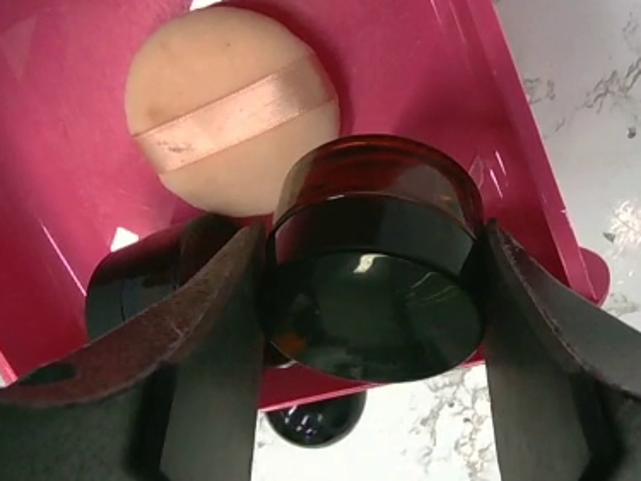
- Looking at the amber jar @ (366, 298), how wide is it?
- About 1.5 inches
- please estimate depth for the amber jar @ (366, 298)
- About 4.9 inches
